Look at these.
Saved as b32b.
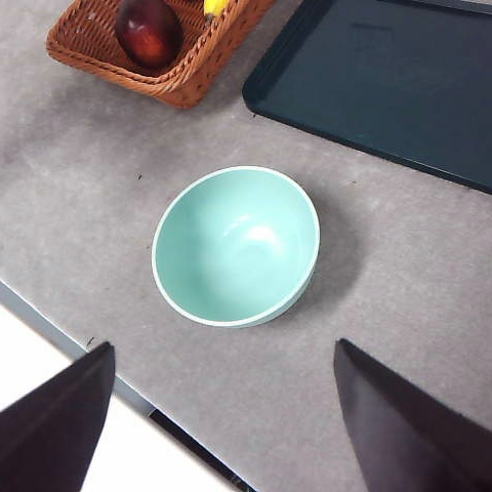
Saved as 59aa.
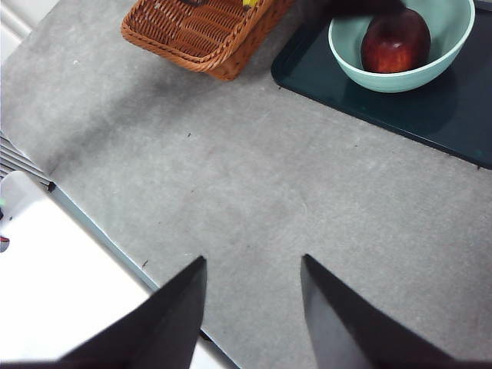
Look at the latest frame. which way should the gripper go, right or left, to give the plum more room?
left
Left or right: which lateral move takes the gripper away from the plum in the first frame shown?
right
